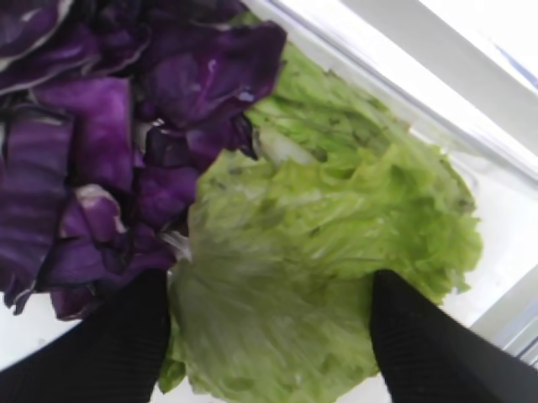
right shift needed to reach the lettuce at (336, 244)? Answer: Yes.
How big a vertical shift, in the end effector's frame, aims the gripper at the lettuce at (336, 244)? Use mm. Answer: 19 mm up.
